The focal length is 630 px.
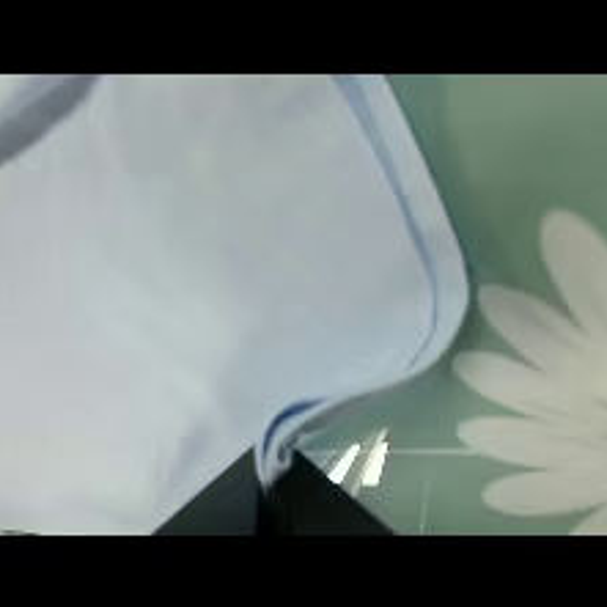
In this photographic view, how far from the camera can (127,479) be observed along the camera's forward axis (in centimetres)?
31.5

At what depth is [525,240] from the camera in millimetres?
158

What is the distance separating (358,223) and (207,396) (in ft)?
0.357

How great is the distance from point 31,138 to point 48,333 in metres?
0.097

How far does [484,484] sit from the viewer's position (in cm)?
19.9

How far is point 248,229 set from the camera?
0.664 feet

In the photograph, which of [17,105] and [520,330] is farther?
[17,105]

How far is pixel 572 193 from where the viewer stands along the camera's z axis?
14.8cm

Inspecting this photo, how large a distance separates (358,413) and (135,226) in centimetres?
10.5

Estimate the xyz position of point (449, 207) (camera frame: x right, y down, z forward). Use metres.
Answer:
(0.037, -0.024, 0.164)

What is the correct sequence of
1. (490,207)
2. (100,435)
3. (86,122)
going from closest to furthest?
(490,207)
(86,122)
(100,435)

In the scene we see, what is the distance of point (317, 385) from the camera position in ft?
0.714

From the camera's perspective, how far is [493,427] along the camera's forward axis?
0.187 meters

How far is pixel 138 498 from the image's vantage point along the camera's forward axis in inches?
12.54

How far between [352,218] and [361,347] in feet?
0.141

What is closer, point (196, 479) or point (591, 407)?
point (591, 407)

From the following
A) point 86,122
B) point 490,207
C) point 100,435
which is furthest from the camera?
point 100,435

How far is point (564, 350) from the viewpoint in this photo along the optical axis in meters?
0.165

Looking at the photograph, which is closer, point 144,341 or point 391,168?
point 391,168

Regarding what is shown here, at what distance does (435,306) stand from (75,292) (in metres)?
0.161

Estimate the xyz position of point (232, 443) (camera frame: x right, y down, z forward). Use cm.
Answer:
(-3.0, 5.8, 25.8)

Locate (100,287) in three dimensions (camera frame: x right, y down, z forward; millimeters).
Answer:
(-84, -7, 257)
